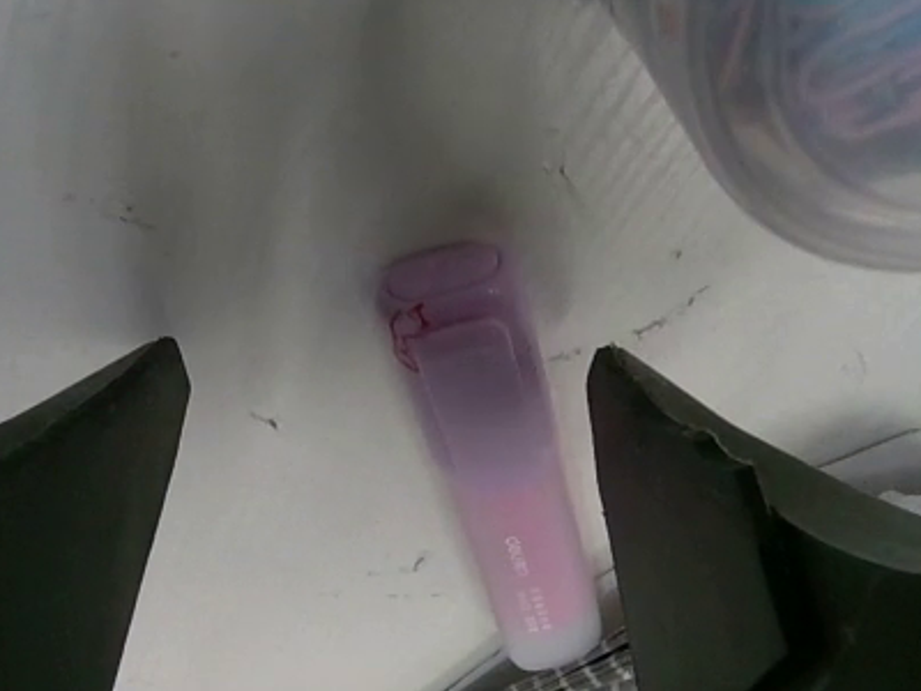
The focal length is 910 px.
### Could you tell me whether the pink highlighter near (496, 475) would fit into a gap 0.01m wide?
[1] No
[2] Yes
[1]

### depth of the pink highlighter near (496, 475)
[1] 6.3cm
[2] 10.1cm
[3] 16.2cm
[3]

